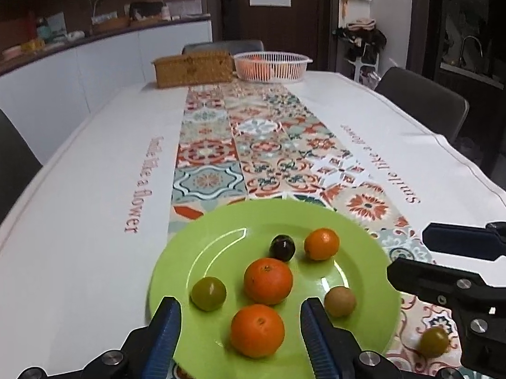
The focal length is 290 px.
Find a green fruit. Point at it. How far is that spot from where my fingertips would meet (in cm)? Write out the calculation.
Where the fingertips would meet: at (240, 305), depth ≈ 13.1 cm
Green fruit: at (208, 293), depth ≈ 22.7 cm
Ahead = object depth - fingertip depth = 22.7 - 13.1 = 9.6 cm
Right of the fingertips ≈ -2.6 cm
Down from the fingertips ≈ 1.6 cm
Straight-line distance = sqrt(ahead^2 + right^2 + down^2) = sqrt(9.6^2 + (-2.6)^2 + 1.6^2) = 10.1 cm
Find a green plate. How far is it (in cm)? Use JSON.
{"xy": [373, 325], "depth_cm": 20.7}
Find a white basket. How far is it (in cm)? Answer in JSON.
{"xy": [272, 66], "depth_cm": 81.1}
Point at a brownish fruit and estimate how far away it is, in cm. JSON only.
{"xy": [340, 301], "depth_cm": 21.5}
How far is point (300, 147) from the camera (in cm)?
47.0
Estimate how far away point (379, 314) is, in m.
0.21
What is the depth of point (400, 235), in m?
0.30
